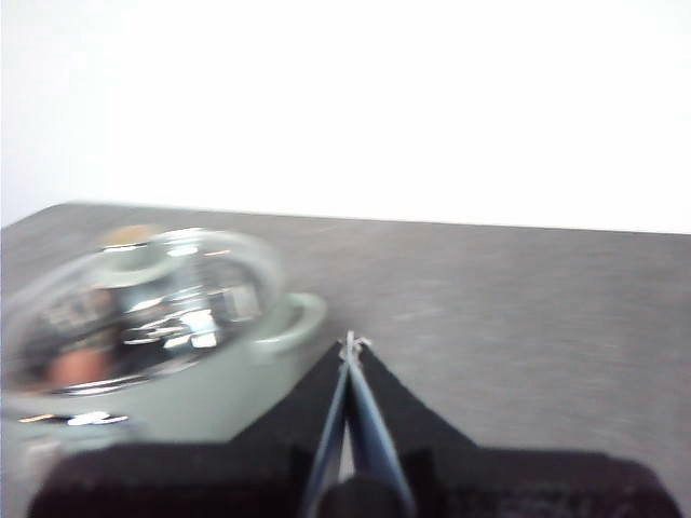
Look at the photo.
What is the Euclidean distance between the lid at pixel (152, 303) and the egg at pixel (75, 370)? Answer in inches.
about 3.7in
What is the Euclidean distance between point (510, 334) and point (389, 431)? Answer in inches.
about 19.3in
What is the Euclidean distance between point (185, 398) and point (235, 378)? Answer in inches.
about 1.5in
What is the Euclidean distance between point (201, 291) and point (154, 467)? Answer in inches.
about 18.4in
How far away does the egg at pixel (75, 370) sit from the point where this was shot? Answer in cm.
about 42.0cm
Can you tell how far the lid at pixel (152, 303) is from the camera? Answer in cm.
about 48.9cm
